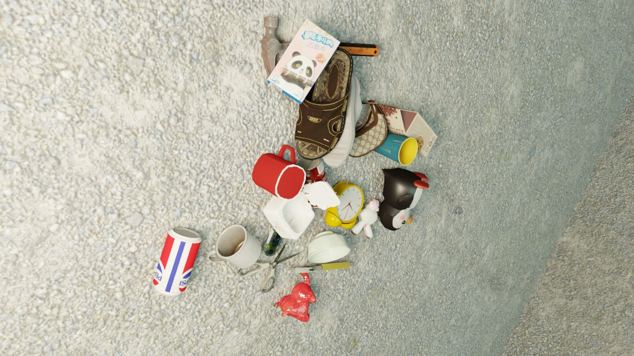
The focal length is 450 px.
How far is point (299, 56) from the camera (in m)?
0.94
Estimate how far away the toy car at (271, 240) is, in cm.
114.3
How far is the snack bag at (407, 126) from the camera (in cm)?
127.7
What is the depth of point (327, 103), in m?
0.98
